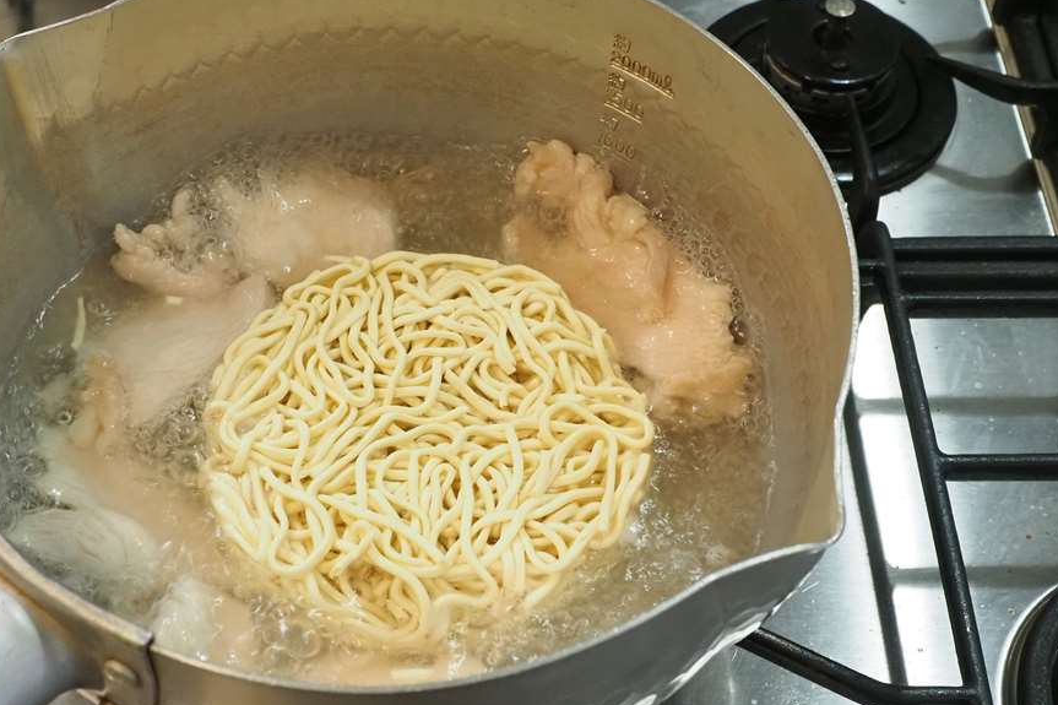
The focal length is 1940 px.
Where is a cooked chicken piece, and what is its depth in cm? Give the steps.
Position in the image: (629, 283)
Edge pixels: (526, 157), (741, 413)
Apparent size = sqrt((741 - 526)^2 + (413 - 157)^2) = 334 px
Physical size: about 7.6 cm
Depth = focal length * physical size / apparent size = 1940 * 7.6 / 334 = 44.1 cm
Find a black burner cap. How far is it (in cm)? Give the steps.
Position in the image: (844, 72)
Edge pixels: (743, 5), (943, 144)
Apparent size = sqrt((943 - 743)^2 + (144 - 5)^2) = 244 px
Physical size: about 5.8 cm
Depth = focal length * physical size / apparent size = 1940 * 5.8 / 244 = 46.1 cm
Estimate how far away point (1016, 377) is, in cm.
44.0
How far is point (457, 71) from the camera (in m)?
0.453
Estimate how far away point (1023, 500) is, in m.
0.425
